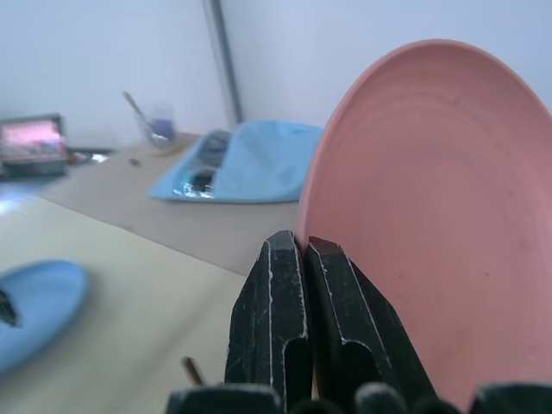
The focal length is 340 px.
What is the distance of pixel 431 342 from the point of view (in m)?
0.129

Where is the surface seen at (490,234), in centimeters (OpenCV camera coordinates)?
(10.0, 1.2, 15.5)

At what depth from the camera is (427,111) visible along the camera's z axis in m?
0.145

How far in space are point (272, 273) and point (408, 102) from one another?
10.7cm

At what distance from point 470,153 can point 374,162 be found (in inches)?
2.24

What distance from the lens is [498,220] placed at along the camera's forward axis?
0.159 meters

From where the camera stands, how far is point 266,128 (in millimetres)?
678

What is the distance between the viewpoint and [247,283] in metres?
0.074

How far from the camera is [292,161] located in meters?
0.571

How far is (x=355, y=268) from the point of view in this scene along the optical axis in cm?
7.3

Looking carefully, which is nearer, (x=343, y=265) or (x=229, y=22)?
(x=343, y=265)

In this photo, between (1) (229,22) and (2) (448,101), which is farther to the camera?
(1) (229,22)

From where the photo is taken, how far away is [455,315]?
0.136m

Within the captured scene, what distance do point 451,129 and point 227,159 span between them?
503mm

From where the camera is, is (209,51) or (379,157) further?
(209,51)

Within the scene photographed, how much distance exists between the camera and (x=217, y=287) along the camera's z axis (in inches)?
16.90

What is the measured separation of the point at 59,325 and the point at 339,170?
0.422 meters

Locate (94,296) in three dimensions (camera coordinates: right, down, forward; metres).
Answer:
(-0.234, 0.117, 0.447)

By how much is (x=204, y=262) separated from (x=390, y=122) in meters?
0.378

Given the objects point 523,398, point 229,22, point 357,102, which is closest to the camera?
point 523,398

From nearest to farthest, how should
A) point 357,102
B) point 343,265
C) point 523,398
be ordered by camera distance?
point 523,398
point 343,265
point 357,102

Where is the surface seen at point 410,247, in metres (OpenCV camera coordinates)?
(0.056, 0.016, 0.136)

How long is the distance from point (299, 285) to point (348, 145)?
0.072 meters
